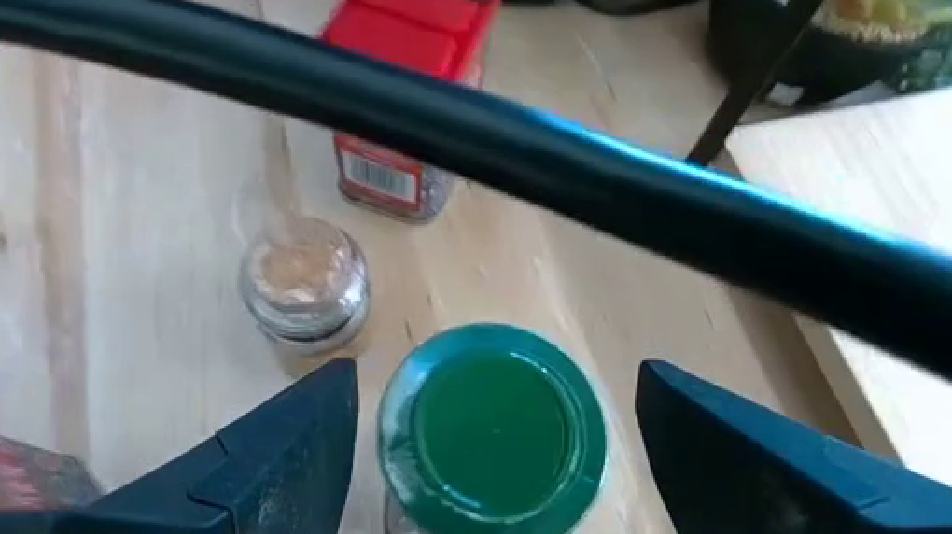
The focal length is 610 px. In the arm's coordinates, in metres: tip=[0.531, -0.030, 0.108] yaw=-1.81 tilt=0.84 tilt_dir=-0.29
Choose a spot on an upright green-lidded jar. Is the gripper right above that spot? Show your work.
Upright green-lidded jar: at (490, 435)
Spot straight below the gripper: (491, 399)
Gap right in the image: about -0.001 m
Gap up in the image: about -0.006 m
Image right, in the arm's axes = (cos(yaw), sin(yaw)) = (cos(-1.81), sin(-1.81)) = (-0.237, -0.972)
Image up, in the arm's axes = (-sin(yaw), cos(yaw)) = (0.972, -0.237)
Move = gap right * image right + gap up * image up = -0.001 * (-0.237, -0.972) + (-0.006) * (0.972, -0.237) = (-0.006, 0.002) m
New position = tip + move = (0.531, -0.030) + (-0.006, 0.002) = (0.525, -0.028) m
Distance to move = sqrt((-0.006)^2 + 0.002^2) = 0.006 m
Lined up (within 0.02 m)? 0.006 < 0.02, so yes
